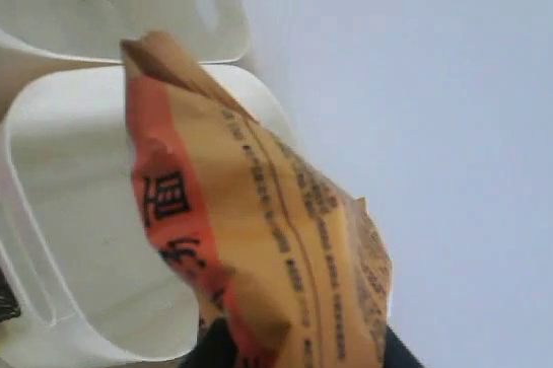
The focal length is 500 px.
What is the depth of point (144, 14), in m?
0.493
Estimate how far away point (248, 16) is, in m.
0.459
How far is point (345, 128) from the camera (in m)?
0.428
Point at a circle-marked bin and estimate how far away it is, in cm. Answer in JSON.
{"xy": [102, 303], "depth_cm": 40.7}
